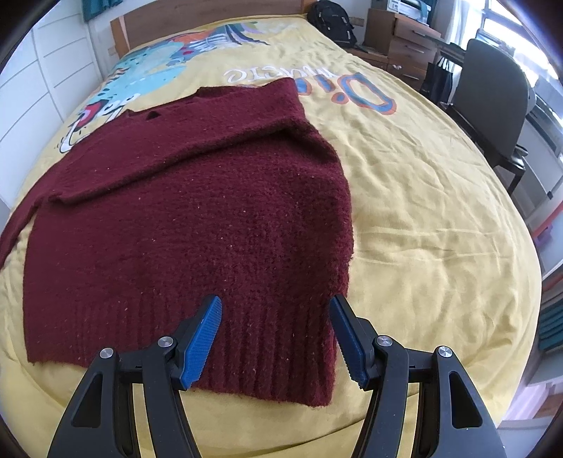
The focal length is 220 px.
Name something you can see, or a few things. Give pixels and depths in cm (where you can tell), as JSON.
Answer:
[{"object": "black backpack", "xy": [330, 17]}, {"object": "ribbed hem", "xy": [246, 356], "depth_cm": 13.7}, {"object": "dark red knitted sweater", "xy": [197, 225], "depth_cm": 18.4}, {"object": "black chair", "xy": [493, 102]}, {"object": "wooden headboard", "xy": [210, 11]}, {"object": "yellow bedspread", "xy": [422, 218], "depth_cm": 19.8}]

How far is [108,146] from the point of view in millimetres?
256

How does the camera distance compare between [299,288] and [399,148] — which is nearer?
[299,288]

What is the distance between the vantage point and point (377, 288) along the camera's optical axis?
0.549 ft

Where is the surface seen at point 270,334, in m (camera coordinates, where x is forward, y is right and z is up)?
(0.143, -0.005, -0.066)

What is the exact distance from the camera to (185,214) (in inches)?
7.46

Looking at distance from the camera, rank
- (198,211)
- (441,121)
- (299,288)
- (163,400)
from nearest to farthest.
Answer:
1. (163,400)
2. (299,288)
3. (198,211)
4. (441,121)

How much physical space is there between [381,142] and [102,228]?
36.7 cm

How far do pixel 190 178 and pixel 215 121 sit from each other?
4.15 inches

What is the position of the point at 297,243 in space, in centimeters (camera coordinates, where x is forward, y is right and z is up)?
(17.4, 1.6, -0.3)

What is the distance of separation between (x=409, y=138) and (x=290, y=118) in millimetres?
190

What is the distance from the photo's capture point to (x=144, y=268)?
6.54 inches

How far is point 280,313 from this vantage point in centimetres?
15.2

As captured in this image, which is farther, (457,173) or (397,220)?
(457,173)

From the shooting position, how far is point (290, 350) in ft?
0.447

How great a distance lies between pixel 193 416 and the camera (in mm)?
121

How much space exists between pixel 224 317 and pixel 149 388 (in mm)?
102

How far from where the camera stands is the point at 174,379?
5.8 cm
